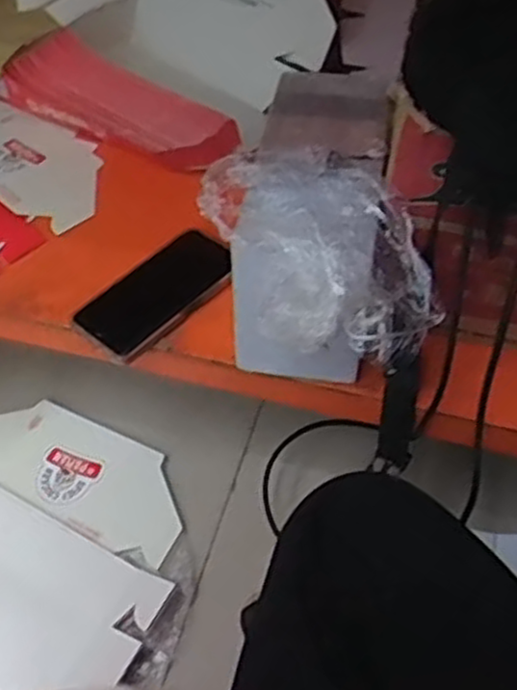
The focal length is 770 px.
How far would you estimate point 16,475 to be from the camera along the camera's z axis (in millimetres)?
828

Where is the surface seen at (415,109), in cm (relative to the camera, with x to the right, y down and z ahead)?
(10.7, -16.1, 51.8)

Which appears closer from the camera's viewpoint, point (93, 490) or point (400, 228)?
point (400, 228)

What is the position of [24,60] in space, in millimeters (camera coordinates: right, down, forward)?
(-264, -321, 843)

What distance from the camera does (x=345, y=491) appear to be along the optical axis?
60.4 centimetres

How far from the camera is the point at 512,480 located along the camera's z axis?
775 mm

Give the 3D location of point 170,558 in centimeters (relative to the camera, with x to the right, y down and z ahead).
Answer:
(-8.8, 21.3, 77.5)

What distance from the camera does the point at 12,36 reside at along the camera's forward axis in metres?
1.004

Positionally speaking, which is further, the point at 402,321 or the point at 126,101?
the point at 126,101

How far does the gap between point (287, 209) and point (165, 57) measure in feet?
1.416

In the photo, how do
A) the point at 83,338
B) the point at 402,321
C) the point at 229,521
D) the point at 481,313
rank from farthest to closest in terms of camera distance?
the point at 229,521 > the point at 83,338 > the point at 481,313 > the point at 402,321

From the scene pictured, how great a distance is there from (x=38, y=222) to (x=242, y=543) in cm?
39.5

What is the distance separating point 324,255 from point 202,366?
0.195 meters

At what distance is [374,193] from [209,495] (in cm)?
38.1

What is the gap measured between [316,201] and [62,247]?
1.096ft

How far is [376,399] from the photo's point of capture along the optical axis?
2.176 ft

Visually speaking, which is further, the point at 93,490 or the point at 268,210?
the point at 93,490

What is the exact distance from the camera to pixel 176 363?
0.691 m

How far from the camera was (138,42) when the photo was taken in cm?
89.2

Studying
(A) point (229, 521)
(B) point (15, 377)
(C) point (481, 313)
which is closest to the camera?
(C) point (481, 313)

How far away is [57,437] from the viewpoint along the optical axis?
85.7cm

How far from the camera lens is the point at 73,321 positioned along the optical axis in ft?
2.329

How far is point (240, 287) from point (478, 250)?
18.2 cm
